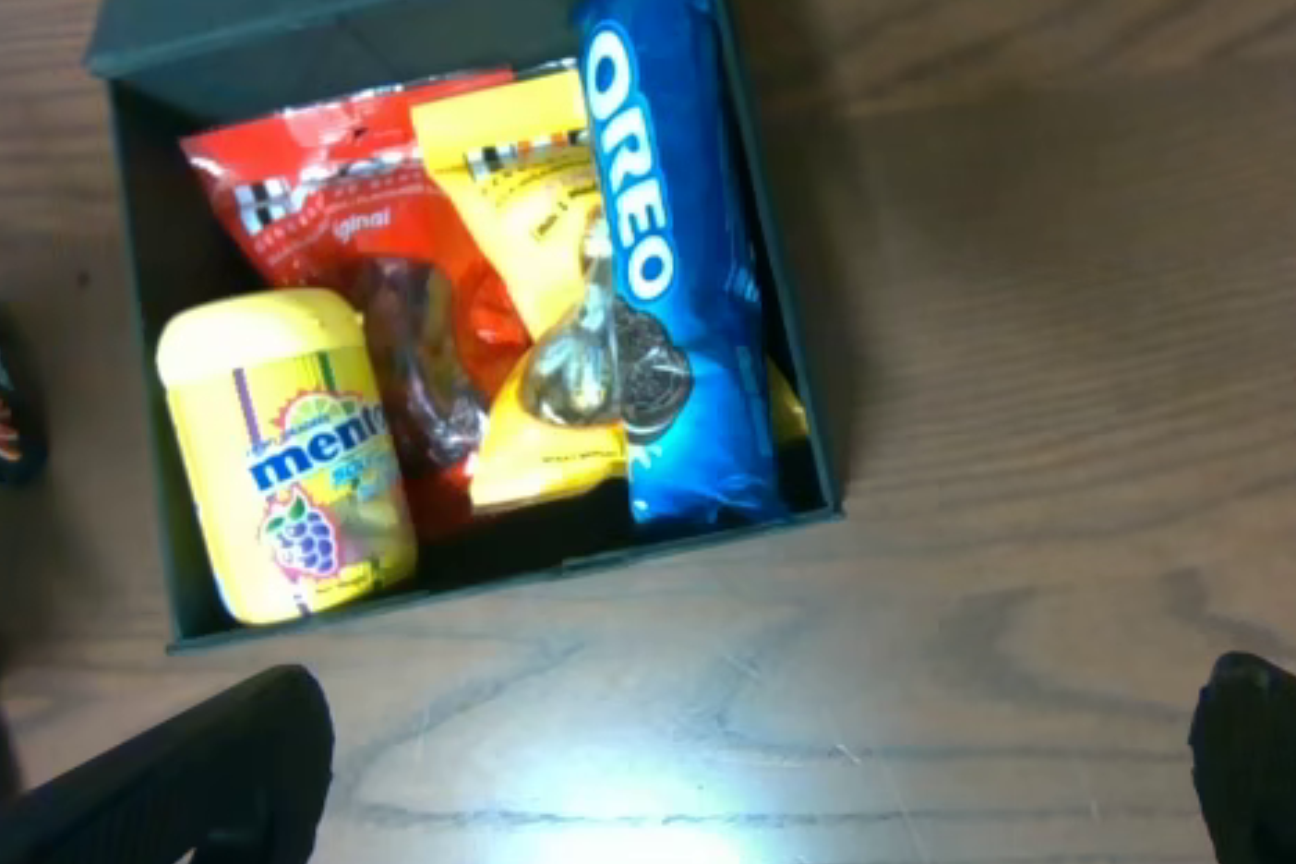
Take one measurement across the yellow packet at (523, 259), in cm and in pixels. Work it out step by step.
Actual size ≈ 13.7 cm
Opposite edges: (497, 90), (561, 498)
Apparent size = √((561 − 497)² + (498 − 90)²) = 413 px
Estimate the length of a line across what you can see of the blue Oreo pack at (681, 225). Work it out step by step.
Actual size ≈ 3.6 cm
Opposite edges: (617, 233), (744, 218)
Apparent size = √((744 − 617)² + (233 − 218)²) = 128 px
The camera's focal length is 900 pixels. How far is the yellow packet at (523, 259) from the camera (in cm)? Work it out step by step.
Depth = focal length × actual size / apparent size = 900 × 13.7 / 413 = 29.9 cm
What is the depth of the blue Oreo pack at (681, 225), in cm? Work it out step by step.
Depth = focal length × actual size / apparent size = 900 × 3.6 / 128 = 25.3 cm
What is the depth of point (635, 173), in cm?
25.3
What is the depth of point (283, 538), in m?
0.243
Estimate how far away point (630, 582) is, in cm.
32.4
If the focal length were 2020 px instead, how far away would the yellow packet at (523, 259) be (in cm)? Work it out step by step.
Depth = focal length × actual size / apparent size = 2020 × 13.7 / 413 = 67.0 cm
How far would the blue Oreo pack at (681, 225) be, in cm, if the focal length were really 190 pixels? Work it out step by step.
Depth = focal length × actual size / apparent size = 190 × 3.6 / 128 = 5.3 cm
